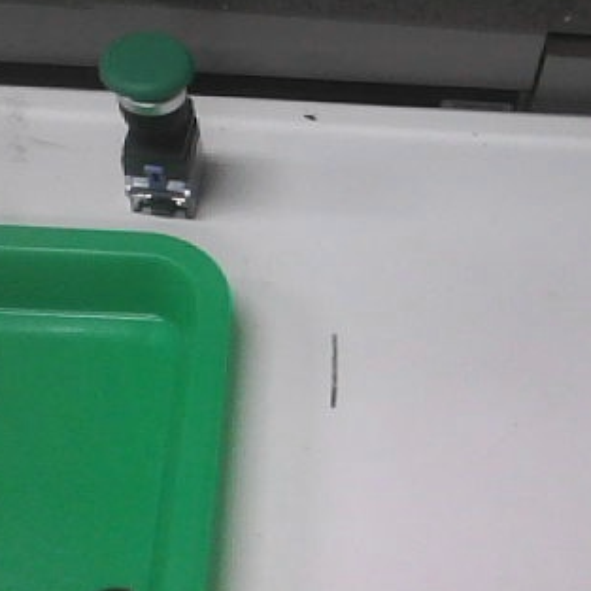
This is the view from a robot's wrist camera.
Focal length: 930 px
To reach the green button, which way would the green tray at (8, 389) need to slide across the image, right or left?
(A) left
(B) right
B

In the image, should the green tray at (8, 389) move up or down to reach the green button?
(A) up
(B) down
A

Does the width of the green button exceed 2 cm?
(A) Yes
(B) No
A

